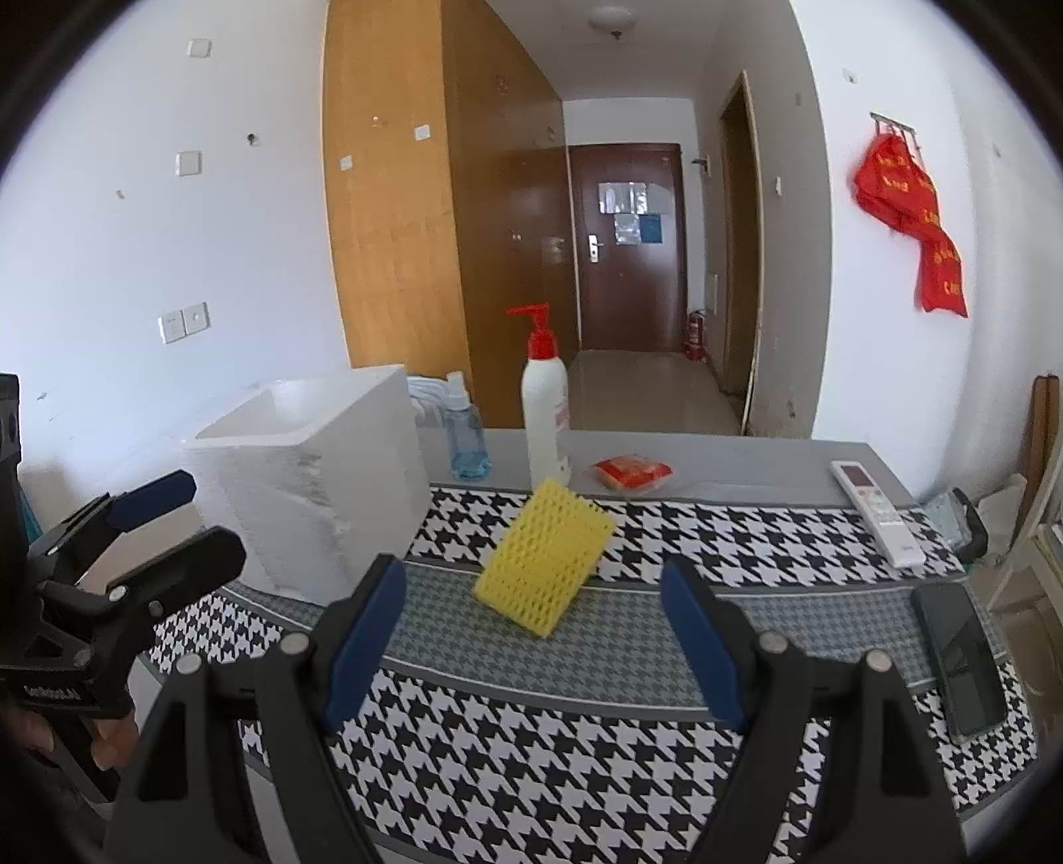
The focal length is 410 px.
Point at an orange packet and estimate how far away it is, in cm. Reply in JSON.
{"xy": [632, 472], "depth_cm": 42.9}
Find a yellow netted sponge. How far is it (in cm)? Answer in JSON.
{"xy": [543, 555], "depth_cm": 29.9}
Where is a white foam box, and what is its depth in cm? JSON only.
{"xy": [313, 492], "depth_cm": 24.7}
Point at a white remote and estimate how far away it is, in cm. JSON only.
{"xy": [877, 512], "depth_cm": 30.9}
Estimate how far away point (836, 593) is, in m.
0.26
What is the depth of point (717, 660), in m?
0.07
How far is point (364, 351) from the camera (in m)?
1.62
